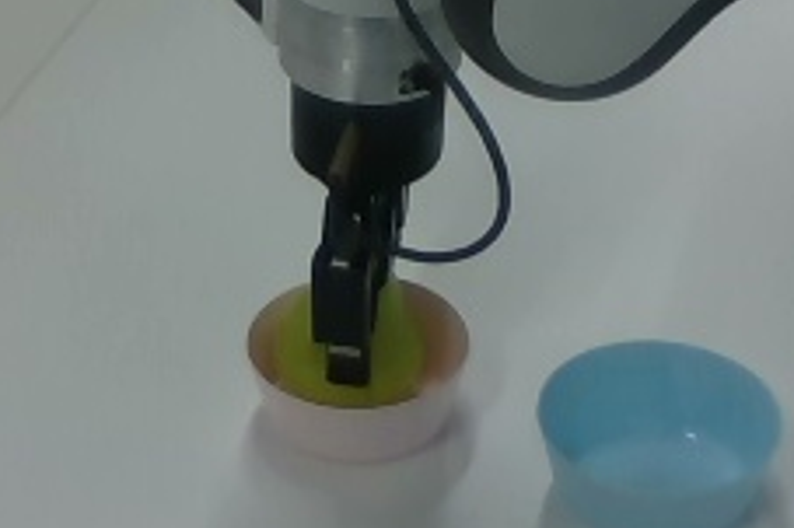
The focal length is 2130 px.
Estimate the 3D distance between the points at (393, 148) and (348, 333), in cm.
10.0
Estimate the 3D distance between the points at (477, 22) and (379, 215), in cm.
20.1
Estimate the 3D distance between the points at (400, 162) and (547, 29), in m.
0.179
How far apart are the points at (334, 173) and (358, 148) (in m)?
0.020
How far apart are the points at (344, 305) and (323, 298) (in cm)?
1.1
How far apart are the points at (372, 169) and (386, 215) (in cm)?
4.4
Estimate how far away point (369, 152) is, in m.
0.996
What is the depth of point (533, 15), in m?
0.831
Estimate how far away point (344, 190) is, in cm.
101.1
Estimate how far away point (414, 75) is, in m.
0.965
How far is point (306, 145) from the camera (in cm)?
101.2
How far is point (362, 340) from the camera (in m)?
1.035
